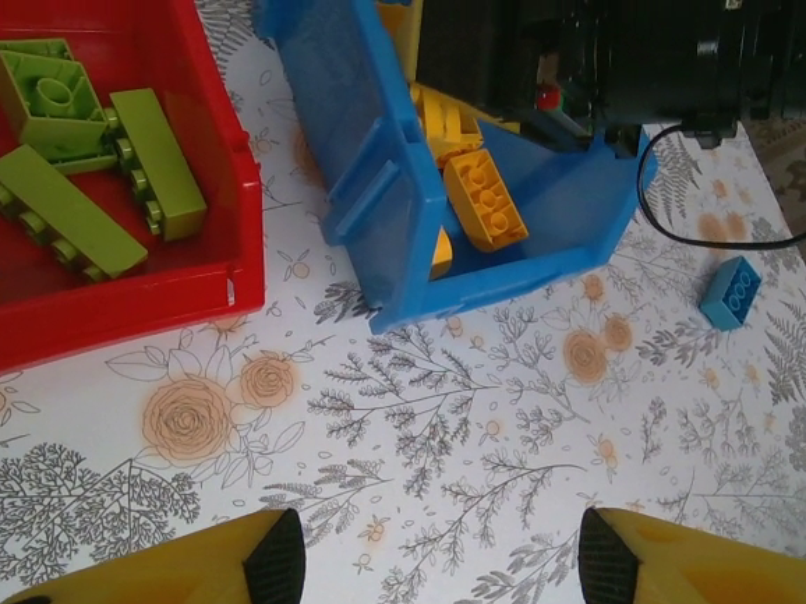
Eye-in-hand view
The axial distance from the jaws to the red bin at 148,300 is 14.1 centimeters.
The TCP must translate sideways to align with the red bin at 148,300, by 12.1 centimeters to the left.
